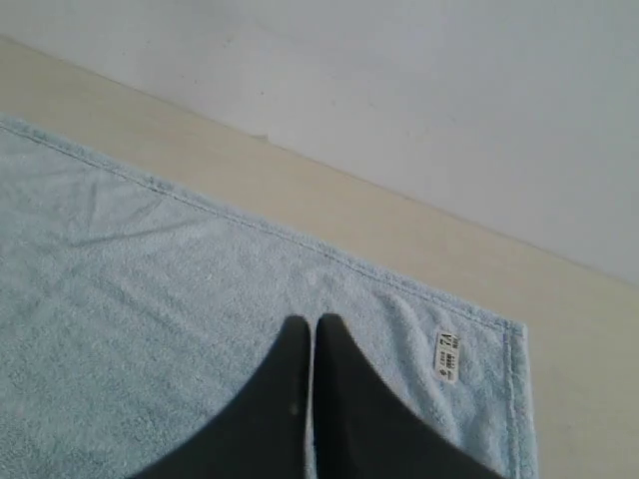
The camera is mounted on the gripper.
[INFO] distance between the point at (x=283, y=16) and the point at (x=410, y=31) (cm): 15.6
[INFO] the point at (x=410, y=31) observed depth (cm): 57.1
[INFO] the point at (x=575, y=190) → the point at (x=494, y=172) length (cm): 9.7
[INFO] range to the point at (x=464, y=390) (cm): 42.3
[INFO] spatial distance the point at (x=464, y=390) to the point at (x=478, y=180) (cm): 30.9
